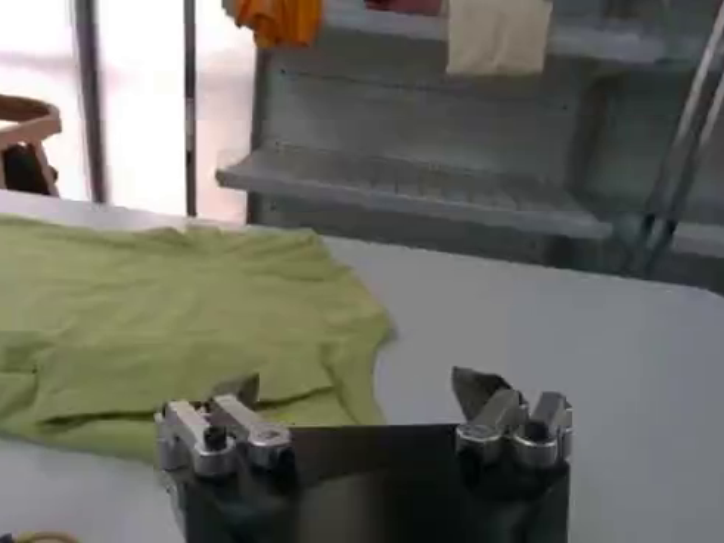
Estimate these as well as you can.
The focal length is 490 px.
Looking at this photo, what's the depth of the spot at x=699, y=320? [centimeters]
48.6 centimeters
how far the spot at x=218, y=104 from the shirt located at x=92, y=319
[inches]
56.7 inches
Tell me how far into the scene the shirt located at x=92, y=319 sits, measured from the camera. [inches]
13.9 inches
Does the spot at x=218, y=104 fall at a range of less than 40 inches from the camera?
no
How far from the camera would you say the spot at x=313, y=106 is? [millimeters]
1402 millimeters
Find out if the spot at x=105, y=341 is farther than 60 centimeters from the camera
no
